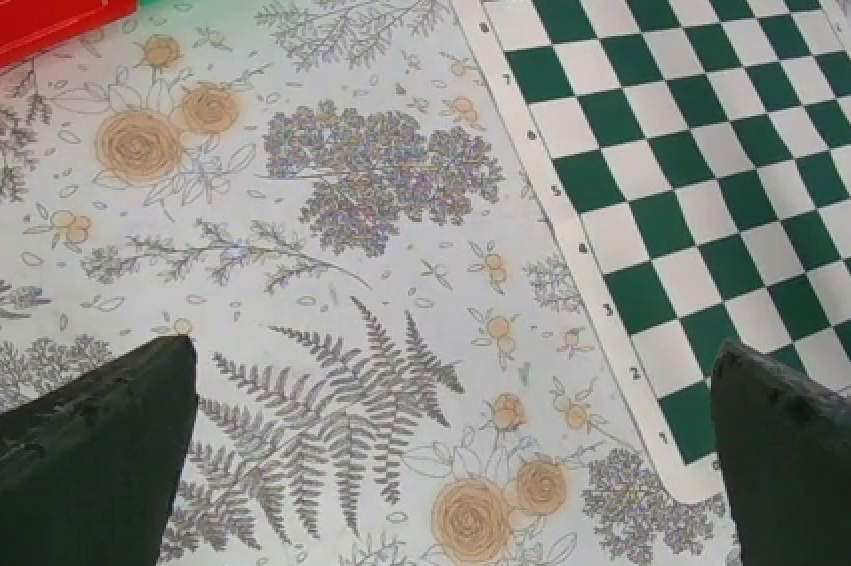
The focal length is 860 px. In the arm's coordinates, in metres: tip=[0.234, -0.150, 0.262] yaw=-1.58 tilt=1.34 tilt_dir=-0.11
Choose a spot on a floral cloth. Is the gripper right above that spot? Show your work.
Floral cloth: at (227, 179)
Where the gripper would land: (229, 536)
Error right in the image ≈ -0.020 m
Error up in the image ≈ 0.165 m
Image right, in the arm's axes = (cos(yaw), sin(yaw)) = (cos(-1.58), sin(-1.58)) = (-0.009, -1.000)
Image up, in the arm's axes = (-sin(yaw), cos(yaw)) = (1.000, -0.009)
Move = error right · image right + error up · image up = -0.020 · (-0.009, -1.000) + 0.165 · (1.000, -0.009) = (0.165, 0.019) m
Goal = tip + move = (0.234, -0.150) + (0.165, 0.019) = (0.399, -0.131) m
Length of the move = √(0.165² + 0.019²) = 0.166 m
Lined up (within 0.02 m)? 0.166 ≥ 0.02, so no
